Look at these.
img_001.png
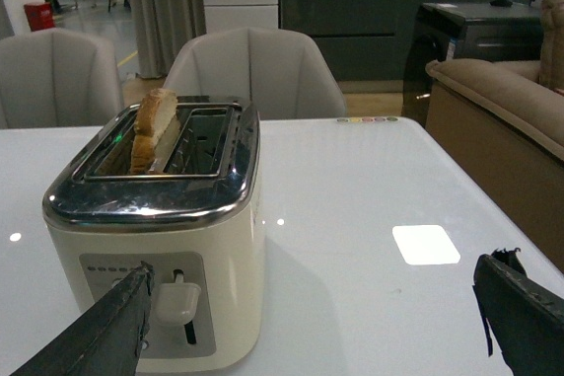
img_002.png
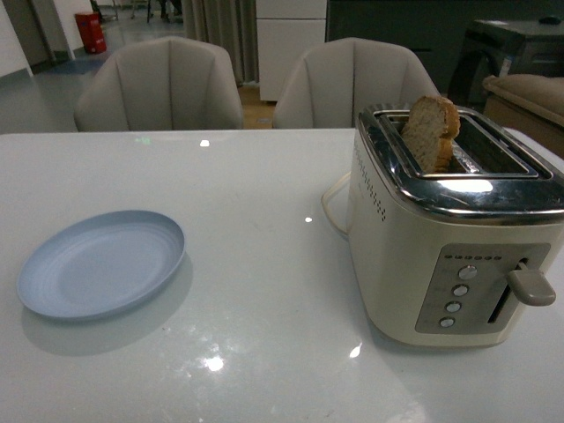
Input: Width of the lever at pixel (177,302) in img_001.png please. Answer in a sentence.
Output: That'd be about 1.0 inches.
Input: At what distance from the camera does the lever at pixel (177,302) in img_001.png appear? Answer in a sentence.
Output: The camera is 9.8 inches from the lever at pixel (177,302) in img_001.png.
